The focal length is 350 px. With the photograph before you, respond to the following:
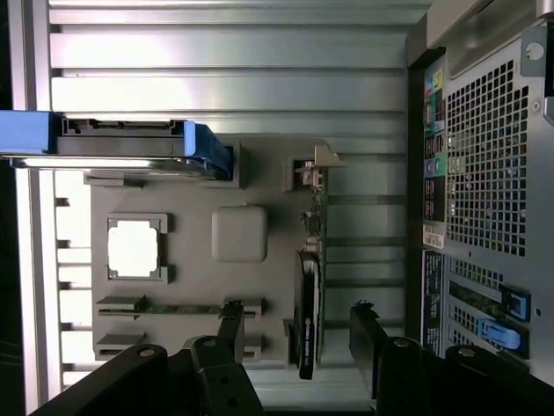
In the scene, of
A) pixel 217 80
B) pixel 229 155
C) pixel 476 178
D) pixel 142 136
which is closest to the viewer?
pixel 142 136

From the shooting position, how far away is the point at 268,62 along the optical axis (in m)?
0.320

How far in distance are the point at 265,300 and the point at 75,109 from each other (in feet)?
0.827

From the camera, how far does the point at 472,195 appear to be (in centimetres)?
23.7

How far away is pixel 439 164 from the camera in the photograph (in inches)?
11.00

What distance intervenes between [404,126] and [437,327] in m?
0.187

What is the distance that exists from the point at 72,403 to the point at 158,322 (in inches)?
10.41

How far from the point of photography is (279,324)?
324 mm

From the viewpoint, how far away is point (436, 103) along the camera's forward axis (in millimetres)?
281

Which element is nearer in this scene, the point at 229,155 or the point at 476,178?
the point at 476,178

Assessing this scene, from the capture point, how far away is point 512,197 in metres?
0.194

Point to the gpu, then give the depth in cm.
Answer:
[308, 323], 24.8 cm

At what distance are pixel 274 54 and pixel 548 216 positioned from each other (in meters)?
0.250

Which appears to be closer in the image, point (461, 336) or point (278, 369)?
point (461, 336)

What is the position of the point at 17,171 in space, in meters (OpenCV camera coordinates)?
(-0.244, -0.034, 0.323)

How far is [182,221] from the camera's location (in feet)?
1.048

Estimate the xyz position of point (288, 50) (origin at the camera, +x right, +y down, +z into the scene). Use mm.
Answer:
(11, -145, 319)

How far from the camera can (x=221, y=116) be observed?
12.68 inches
